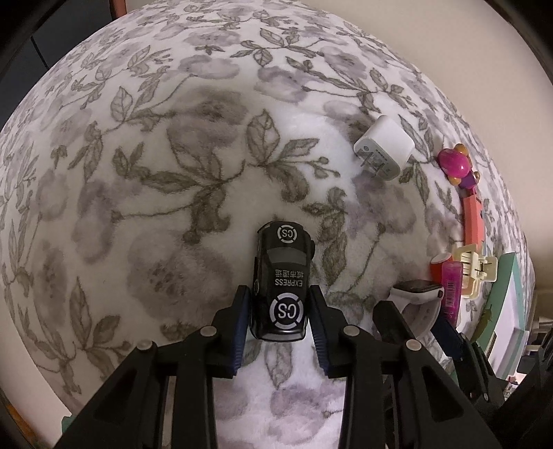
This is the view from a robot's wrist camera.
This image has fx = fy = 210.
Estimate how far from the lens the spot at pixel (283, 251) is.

approx. 4.5 inches

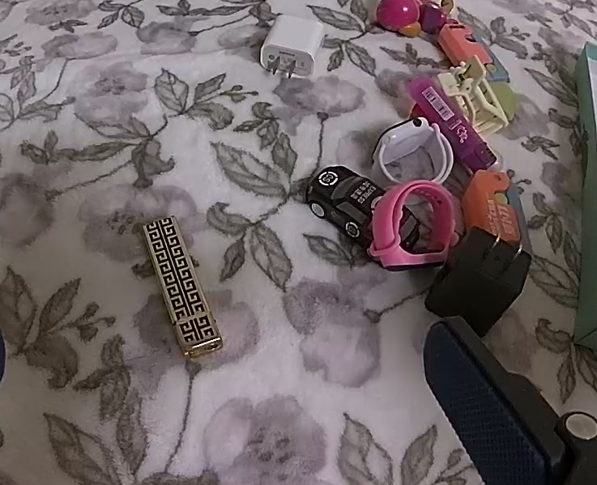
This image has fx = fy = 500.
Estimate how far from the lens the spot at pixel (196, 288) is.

approx. 10.1 inches

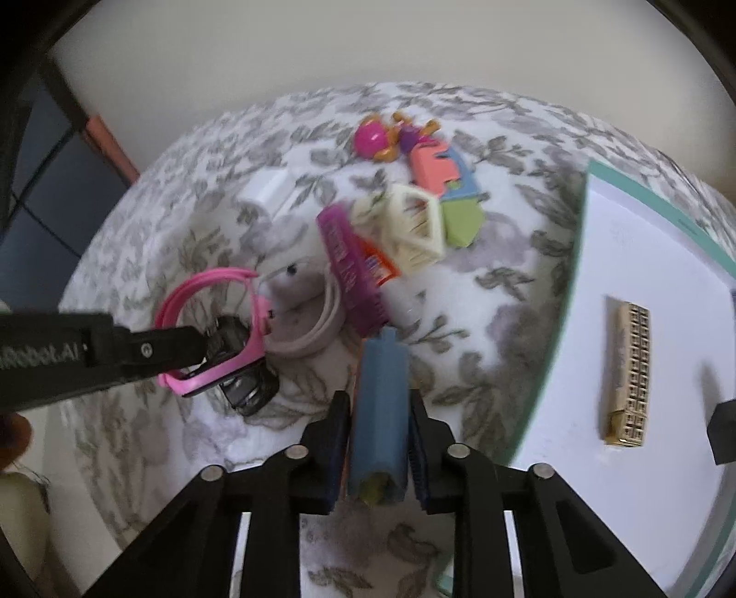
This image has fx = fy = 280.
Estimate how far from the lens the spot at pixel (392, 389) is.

approx. 4.1 inches

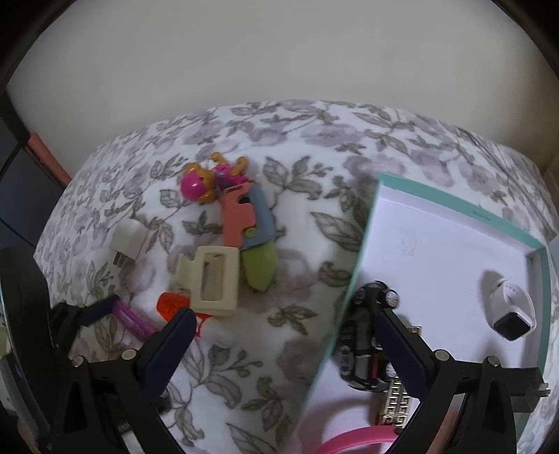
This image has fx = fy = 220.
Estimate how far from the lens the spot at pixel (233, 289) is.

approx. 6.1 inches

